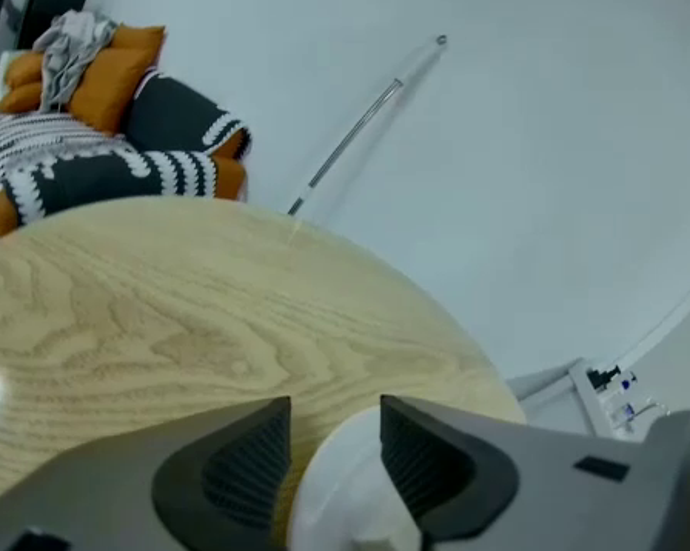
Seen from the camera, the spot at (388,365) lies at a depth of 18.1 centimeters.
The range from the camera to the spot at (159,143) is 59.9 centimeters.
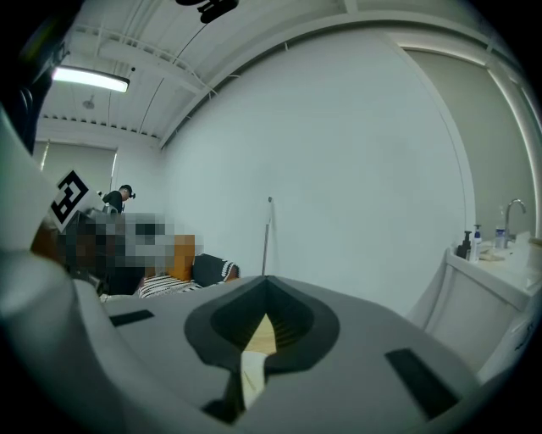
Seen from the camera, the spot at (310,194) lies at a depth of 66.7 centimeters.
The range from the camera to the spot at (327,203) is 62.1 centimeters.
